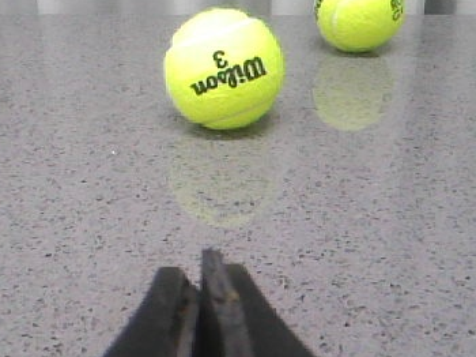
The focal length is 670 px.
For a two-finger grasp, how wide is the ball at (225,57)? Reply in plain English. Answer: About 6 centimetres.
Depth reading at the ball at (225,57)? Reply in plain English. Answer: It's about 35 centimetres away.
